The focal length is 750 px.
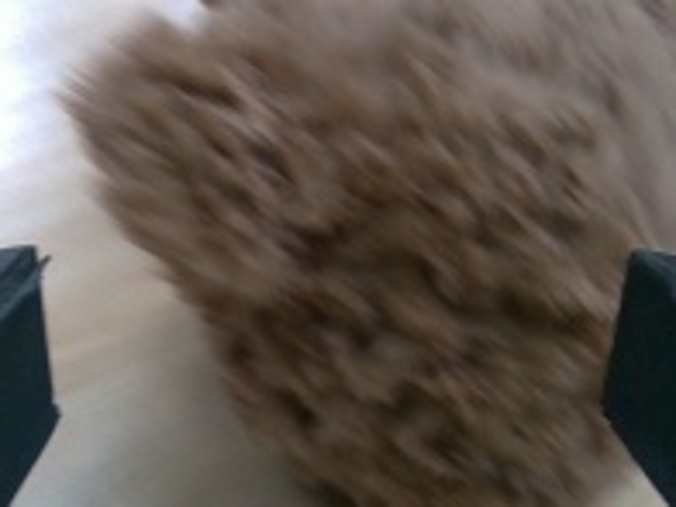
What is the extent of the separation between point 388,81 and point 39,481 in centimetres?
13.7

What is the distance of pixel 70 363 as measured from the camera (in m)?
0.206

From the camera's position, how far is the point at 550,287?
0.113m

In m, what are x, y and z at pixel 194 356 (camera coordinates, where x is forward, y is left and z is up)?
(0.215, 0.042, -0.030)

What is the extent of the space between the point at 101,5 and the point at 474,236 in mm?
281

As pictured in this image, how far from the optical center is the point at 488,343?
0.134 meters

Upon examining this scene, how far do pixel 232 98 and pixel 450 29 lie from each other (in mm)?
32

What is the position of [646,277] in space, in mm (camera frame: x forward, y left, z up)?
(98, -39, -3)

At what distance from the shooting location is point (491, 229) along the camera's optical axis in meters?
0.109

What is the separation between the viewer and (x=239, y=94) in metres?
0.108

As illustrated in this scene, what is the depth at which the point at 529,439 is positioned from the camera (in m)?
0.143

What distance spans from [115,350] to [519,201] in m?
0.142

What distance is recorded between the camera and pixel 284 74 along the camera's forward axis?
107mm

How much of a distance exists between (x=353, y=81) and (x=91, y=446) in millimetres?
131

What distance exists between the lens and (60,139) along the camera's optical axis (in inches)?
10.59

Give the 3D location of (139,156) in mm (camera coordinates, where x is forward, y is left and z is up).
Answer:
(114, 30, 15)

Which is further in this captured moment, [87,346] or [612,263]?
[87,346]

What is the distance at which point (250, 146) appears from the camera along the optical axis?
109 millimetres

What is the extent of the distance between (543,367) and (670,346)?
0.041 metres
